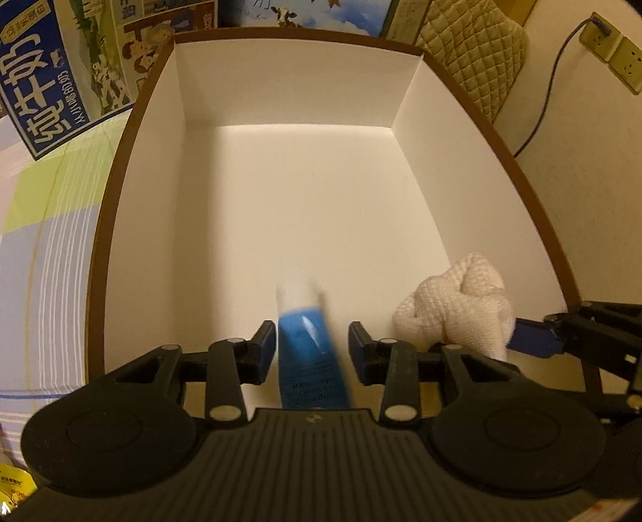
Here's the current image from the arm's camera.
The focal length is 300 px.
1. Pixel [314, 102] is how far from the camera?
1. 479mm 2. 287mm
2.
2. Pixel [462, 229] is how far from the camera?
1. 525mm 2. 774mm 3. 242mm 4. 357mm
3.
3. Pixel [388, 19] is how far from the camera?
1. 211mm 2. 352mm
1.
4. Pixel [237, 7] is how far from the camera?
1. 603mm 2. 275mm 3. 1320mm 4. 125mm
2.
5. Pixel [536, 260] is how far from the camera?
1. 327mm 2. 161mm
2.
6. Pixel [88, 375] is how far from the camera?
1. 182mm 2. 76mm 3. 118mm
2.
